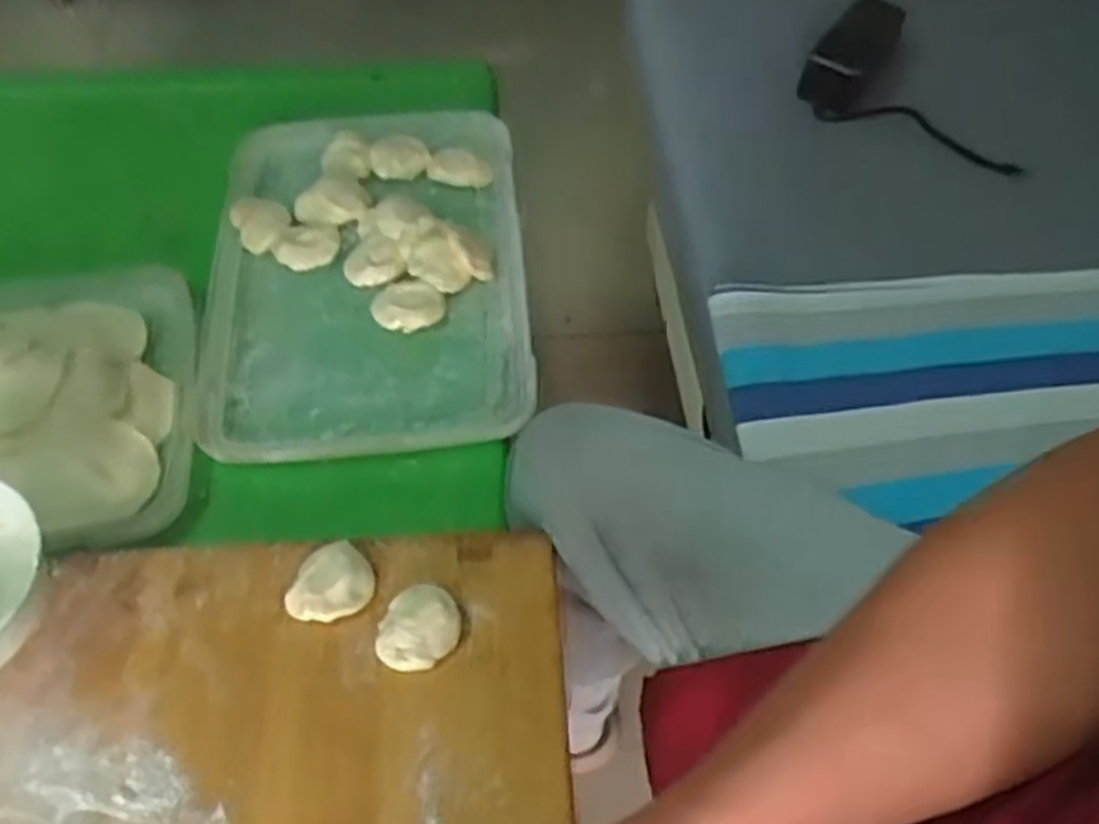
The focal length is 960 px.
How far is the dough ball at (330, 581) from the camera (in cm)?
58.1
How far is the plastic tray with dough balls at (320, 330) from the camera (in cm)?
78.0
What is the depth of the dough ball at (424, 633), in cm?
56.2
